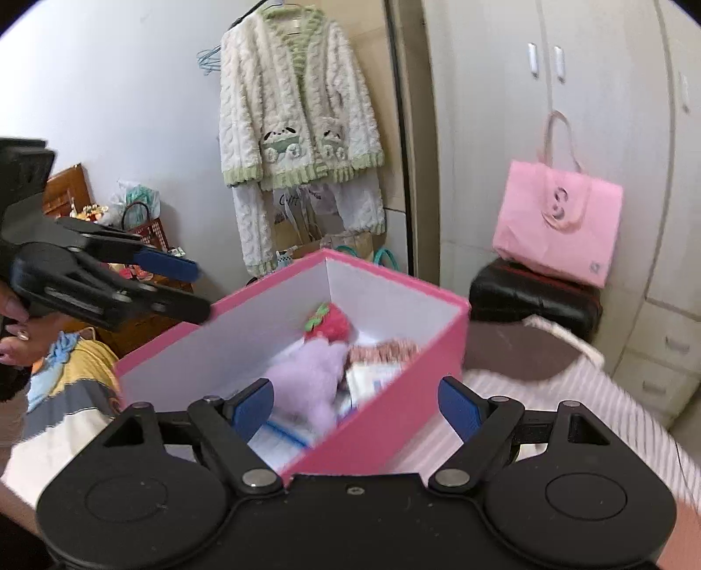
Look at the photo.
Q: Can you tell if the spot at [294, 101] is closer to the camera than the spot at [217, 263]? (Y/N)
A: Y
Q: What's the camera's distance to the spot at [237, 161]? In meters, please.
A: 0.851 metres
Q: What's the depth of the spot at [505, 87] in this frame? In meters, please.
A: 0.657 metres
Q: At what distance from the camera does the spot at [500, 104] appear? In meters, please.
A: 0.694 metres
